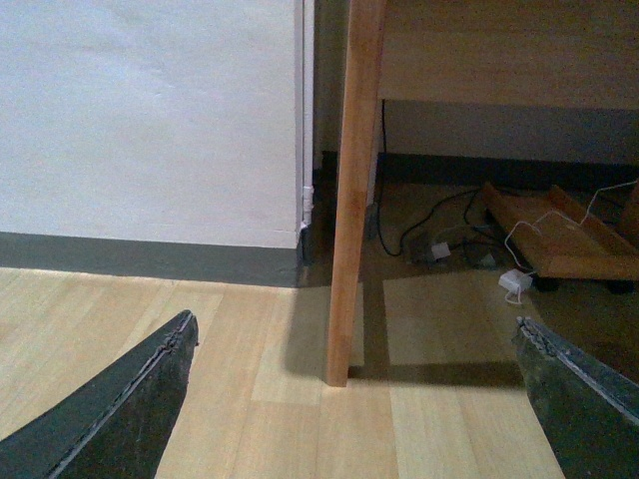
- viewer distance to the point at 146,97: 750 mm
- viewer distance to the point at 284,150: 792 mm
- viewer distance to the point at 179,108: 762 mm
- viewer distance to the point at 372,277: 1009 mm
